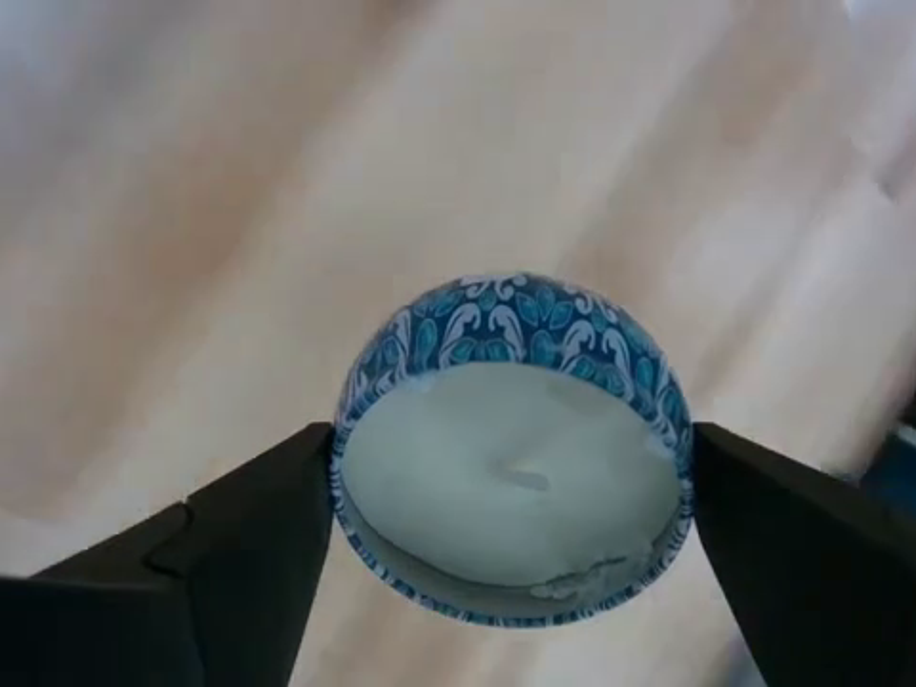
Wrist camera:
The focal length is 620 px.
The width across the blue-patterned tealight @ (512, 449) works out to 2.1 in.
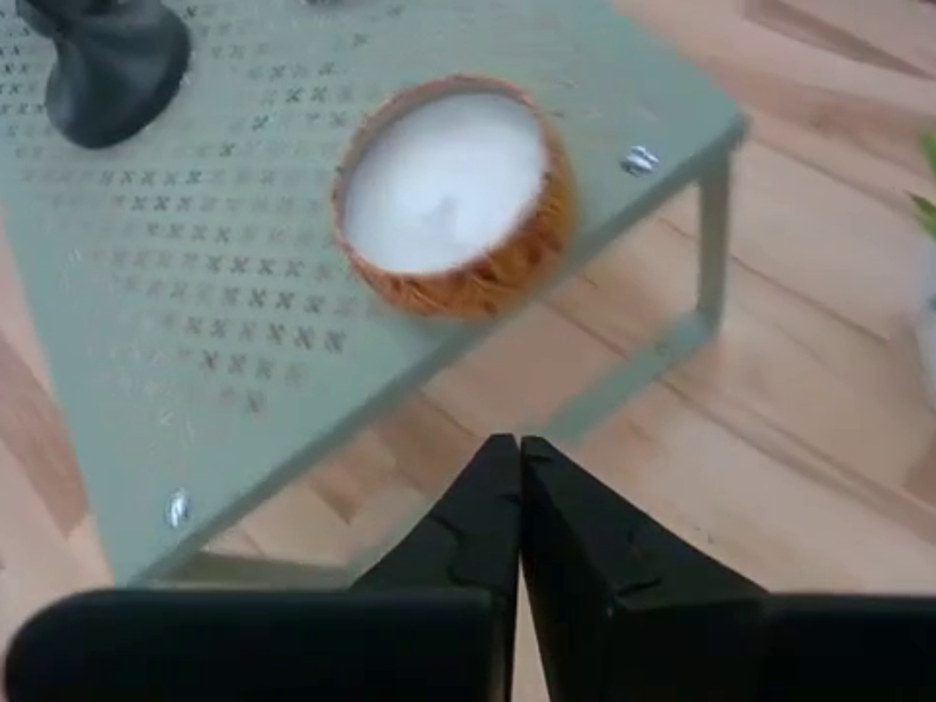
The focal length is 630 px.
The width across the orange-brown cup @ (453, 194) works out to 2.6 in.
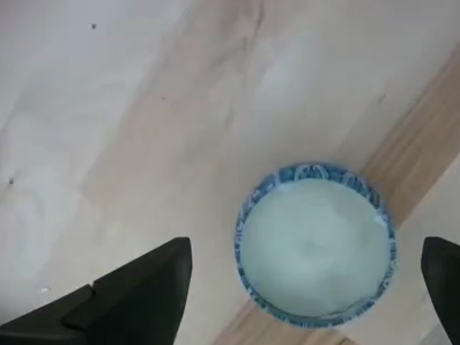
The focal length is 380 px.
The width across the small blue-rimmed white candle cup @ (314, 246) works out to 2.5 in.
